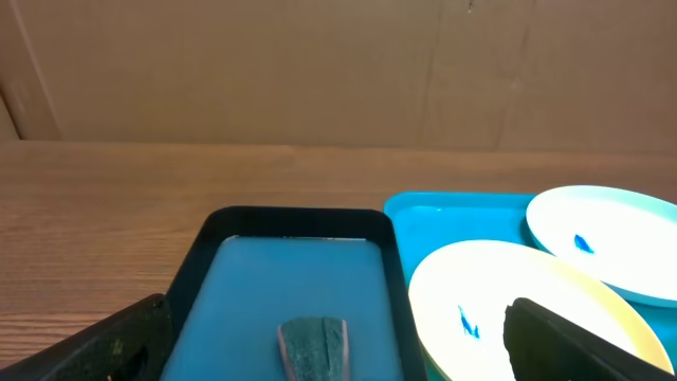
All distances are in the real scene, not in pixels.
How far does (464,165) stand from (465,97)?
0.117m

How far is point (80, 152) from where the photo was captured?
1.825ft

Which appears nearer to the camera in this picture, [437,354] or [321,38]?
[437,354]

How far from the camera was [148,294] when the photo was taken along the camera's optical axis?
31.0 cm

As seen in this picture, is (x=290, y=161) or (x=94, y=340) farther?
(x=290, y=161)

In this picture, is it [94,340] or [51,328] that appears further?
[51,328]

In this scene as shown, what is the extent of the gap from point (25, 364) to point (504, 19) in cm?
62.0

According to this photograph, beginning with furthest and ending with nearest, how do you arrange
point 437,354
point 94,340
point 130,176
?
point 130,176 > point 437,354 > point 94,340

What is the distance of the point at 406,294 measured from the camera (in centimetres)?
27.8

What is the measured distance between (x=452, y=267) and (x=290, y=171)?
0.283m

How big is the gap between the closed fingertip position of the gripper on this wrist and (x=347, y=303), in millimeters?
218

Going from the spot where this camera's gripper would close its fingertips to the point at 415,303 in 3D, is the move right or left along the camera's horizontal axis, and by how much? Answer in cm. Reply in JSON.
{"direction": "right", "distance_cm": 6.4}

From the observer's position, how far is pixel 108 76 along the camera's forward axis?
1.792 ft

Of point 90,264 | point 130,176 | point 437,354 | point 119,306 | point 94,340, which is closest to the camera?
point 94,340

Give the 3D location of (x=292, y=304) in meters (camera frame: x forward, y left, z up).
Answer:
(0.301, 0.041, -0.099)

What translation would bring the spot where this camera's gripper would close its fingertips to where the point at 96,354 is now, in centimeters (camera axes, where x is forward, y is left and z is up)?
(-2.9, 4.6, 0.2)

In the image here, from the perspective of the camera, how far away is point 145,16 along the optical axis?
503 mm

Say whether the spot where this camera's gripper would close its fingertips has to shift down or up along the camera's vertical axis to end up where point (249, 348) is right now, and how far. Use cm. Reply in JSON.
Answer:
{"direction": "down", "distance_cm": 8.7}

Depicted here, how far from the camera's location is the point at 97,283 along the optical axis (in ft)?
1.047

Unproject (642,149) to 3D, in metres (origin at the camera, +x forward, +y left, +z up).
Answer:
(0.631, -0.562, 0.077)

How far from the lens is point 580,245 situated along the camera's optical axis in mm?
372

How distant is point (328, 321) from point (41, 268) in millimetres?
294

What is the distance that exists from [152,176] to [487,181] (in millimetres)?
493

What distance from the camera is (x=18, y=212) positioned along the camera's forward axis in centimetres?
41.0

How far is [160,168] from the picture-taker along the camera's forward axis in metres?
0.519

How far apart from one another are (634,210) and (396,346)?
353 mm

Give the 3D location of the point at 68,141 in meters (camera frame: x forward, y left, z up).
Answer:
(0.601, 0.480, 0.088)
